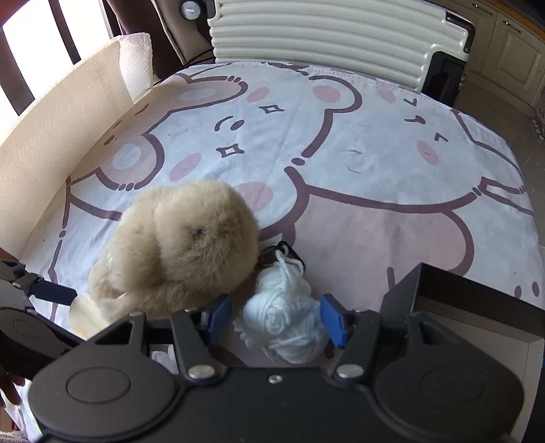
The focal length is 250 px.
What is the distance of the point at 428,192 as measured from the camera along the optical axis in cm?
24.5

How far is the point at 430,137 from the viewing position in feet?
0.962

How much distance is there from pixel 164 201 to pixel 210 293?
73 millimetres

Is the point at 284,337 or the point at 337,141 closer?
the point at 284,337

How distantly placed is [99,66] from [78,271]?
0.343 meters

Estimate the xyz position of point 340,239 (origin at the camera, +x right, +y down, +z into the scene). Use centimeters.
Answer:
(5.6, 0.3, 22.2)

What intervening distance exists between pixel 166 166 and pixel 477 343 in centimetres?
38.6

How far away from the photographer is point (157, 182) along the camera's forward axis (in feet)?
0.894

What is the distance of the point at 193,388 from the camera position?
0.161 feet

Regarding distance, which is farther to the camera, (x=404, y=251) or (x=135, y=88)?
(x=135, y=88)

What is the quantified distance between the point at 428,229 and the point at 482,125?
0.303m

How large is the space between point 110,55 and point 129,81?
0.279 feet

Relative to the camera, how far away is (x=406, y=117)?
31.5 centimetres

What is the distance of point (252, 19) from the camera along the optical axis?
0.333 m

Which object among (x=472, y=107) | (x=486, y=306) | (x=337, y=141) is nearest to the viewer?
(x=486, y=306)

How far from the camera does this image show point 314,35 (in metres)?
0.333

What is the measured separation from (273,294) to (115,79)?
47.4 cm

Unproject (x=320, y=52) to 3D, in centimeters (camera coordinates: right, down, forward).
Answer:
(7.6, -32.7, 36.0)

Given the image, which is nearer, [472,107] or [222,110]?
[222,110]

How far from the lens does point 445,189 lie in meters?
0.246

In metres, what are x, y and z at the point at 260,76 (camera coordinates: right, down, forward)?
(-0.030, -0.278, 0.377)

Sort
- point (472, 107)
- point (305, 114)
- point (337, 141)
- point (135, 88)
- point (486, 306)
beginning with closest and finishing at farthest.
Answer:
1. point (486, 306)
2. point (337, 141)
3. point (305, 114)
4. point (135, 88)
5. point (472, 107)

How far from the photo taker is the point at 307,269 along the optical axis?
21.0 cm
